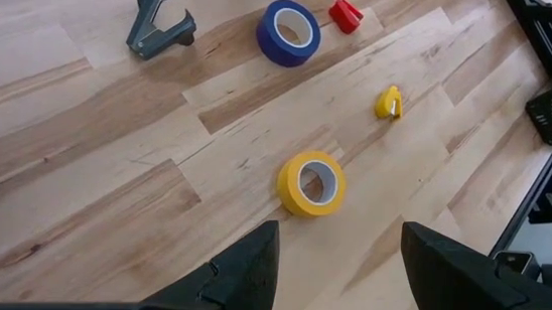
Query: Suppose the frame gets spun around a half turn. Would the yellow tape roll @ <312, 184> then be to the right or left of the grey staple remover @ <158, 42>?
Result: Left
Query: If you edit the photo so the grey staple remover @ <158, 42> and the blue tape roll @ <287, 32> trade places, would the grey staple remover @ <158, 42> then be on the left or right of the blue tape roll @ <287, 32>?
Result: Right
